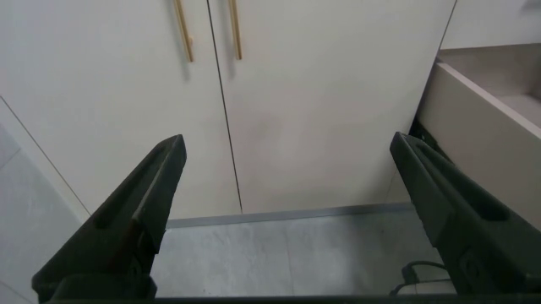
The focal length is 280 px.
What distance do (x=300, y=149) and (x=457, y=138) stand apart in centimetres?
29.5

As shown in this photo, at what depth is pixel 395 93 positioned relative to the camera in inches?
21.29

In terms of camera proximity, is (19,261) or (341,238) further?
(341,238)

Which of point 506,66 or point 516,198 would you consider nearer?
point 516,198

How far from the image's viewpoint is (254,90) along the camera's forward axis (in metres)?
0.50

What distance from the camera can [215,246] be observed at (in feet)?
2.58

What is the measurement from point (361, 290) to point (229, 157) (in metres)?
0.48

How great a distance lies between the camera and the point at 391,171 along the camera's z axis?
2.256 ft

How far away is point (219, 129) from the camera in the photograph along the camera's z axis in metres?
0.55

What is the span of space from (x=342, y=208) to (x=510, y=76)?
52.6cm

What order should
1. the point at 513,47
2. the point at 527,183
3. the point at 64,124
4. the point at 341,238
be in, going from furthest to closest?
the point at 341,238 → the point at 513,47 → the point at 64,124 → the point at 527,183

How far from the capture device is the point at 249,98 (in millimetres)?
509

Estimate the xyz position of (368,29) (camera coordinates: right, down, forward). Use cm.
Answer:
(16.4, -20.6, 45.3)

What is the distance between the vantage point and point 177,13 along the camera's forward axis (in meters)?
0.38

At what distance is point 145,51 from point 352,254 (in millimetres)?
695

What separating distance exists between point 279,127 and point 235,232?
0.40 metres

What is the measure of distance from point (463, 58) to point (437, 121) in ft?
0.55

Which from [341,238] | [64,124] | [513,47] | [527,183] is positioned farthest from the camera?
[341,238]

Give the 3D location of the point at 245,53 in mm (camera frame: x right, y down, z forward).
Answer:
(-38, -165, 454)

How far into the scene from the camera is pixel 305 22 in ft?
1.42

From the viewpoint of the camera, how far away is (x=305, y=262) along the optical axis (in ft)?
2.47

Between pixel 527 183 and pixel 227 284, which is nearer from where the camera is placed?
pixel 527 183

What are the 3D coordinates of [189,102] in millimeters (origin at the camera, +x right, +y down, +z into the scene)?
(-142, -93, 499)
